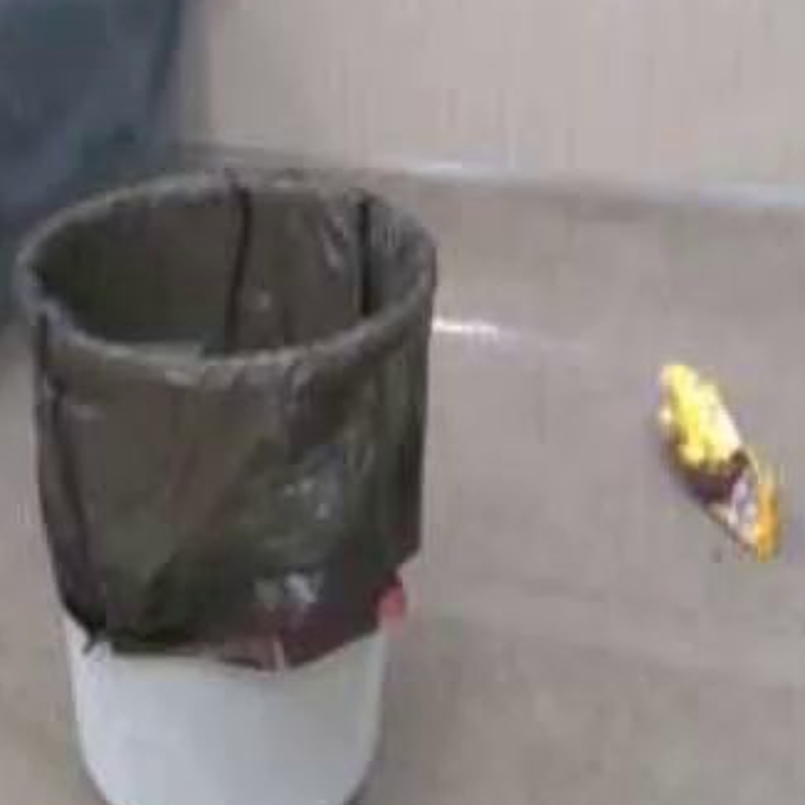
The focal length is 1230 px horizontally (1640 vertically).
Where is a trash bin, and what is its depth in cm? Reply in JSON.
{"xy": [245, 623], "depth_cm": 65.9}
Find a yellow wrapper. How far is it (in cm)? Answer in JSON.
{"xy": [714, 458], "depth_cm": 105.3}
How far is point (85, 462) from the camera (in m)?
0.660
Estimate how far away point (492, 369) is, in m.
1.260
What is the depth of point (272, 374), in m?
0.620
